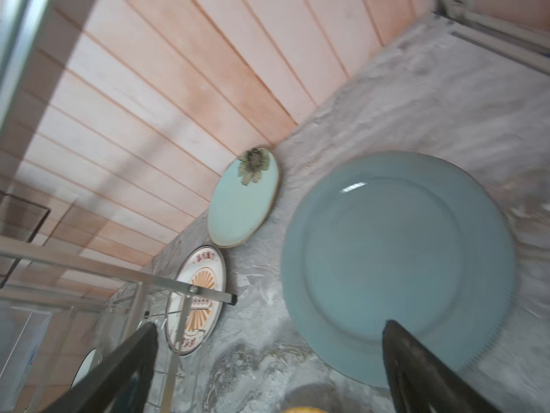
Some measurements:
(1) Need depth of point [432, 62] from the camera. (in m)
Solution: 0.308
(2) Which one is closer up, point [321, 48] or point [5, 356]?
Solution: point [321, 48]
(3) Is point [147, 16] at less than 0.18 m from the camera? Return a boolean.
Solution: false
